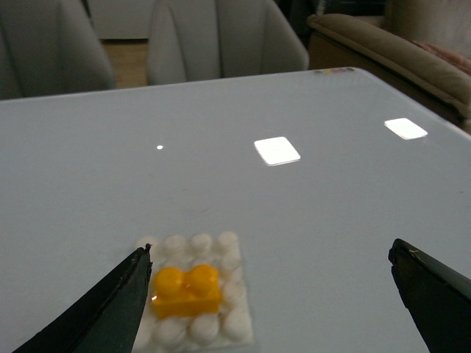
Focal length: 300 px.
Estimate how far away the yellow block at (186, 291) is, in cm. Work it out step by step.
Physical span ≈ 5.8 cm
Endpoints: (153, 294), (219, 289)
Span in the image = √((219 − 153)² + (294 − 289)²) = 66 px
Distance from the camera = focal length × physical span / span in the image = 300 × 5.8 / 66 = 26.4 cm
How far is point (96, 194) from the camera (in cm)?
40.4
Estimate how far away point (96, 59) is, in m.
0.688
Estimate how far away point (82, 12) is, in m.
0.692
